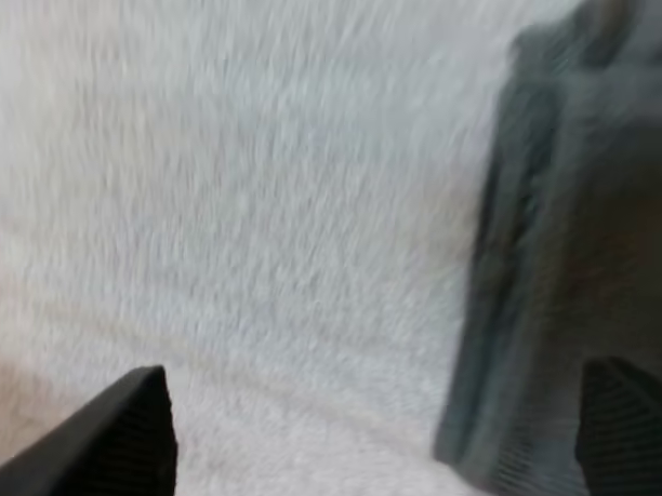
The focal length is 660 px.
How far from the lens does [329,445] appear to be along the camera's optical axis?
0.27 meters

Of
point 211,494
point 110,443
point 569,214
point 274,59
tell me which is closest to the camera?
point 110,443

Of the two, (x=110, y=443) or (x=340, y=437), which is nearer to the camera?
(x=110, y=443)

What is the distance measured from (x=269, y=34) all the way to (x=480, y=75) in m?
0.09

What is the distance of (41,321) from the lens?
0.35 meters

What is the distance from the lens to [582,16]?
0.20 metres

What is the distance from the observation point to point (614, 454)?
0.10 metres

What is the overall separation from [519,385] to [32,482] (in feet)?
0.59

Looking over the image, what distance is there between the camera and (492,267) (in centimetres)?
22.1

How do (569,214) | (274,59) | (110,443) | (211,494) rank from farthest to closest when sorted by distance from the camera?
(211,494), (274,59), (569,214), (110,443)

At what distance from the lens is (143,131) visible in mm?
299

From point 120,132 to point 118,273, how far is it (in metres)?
0.07

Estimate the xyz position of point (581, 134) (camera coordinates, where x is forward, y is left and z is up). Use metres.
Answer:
(0.200, -0.075, 0.034)

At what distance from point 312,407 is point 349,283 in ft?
0.19

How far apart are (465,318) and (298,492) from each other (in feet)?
0.37

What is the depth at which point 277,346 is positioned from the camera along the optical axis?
27.6cm

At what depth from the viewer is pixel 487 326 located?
0.741 feet

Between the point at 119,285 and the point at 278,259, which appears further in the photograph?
the point at 119,285

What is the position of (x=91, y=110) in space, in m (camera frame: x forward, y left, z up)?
(0.314, 0.113, 0.065)

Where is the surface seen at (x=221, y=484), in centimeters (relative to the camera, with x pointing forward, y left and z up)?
(30.1, 5.0, -10.8)

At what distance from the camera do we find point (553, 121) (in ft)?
0.67

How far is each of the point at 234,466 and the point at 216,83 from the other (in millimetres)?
168

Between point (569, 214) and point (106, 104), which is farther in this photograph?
point (106, 104)
